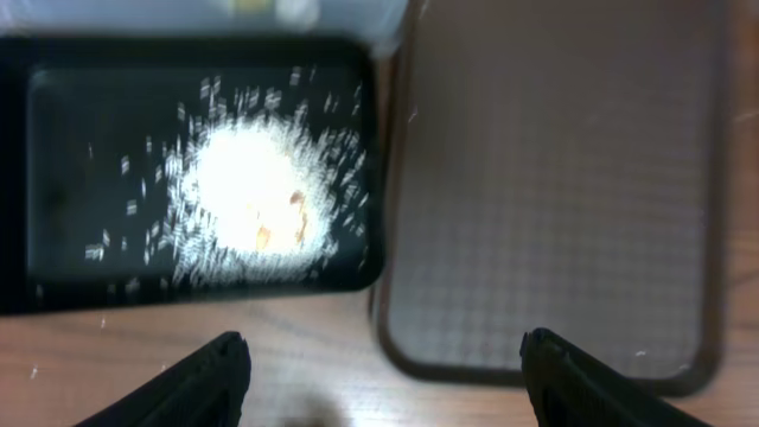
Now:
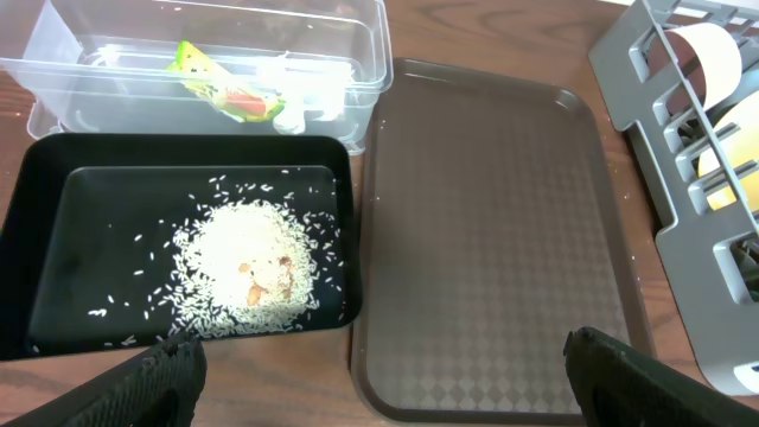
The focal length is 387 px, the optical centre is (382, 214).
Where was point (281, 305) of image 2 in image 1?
[294, 249]
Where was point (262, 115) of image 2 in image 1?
[260, 0]
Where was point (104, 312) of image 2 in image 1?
[102, 252]
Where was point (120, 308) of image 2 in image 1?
[118, 248]
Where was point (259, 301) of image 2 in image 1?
[268, 244]
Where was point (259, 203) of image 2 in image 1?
[264, 120]
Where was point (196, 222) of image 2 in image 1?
[190, 145]
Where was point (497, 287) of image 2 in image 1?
[550, 233]
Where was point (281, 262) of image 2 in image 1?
[293, 199]
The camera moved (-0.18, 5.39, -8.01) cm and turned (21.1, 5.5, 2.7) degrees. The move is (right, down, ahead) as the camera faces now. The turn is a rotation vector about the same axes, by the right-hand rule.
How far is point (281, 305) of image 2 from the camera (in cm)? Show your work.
Same point in image 1: (294, 249)
Lens distortion: small
With the camera's turn undone = (294, 249) rotated by (-21.1, -5.5, -2.7) degrees = (247, 415)
Parallax in y = 415 − 305 = 110 px
Pixels from centre = 415 − 214 = 201 px
Depth = (focal length × move down − pixels from centre × move ahead) / parallax = (387 × 5.39 − 201 × (-8.01)) / 110 = (2085.93 − (-1610.01)) / 110 = 3695.94 / 110 = 33.6 cm
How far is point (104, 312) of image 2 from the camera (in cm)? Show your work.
Same point in image 1: (102, 252)
Lens distortion: small
With the camera's turn undone = (102, 252) rotated by (-21.1, -5.5, -2.7) degrees = (5, 438)
Parallax in y = 438 − 312 = 126 px
Pixels from centre = 438 − 214 = 224 px
Depth = (focal length × move down − pixels from centre × move ahead) / parallax = (387 × 5.39 − 224 × (-8.01)) / 126 = (2085.93 − (-1794.24)) / 126 = 3880.17 / 126 = 30.8 cm
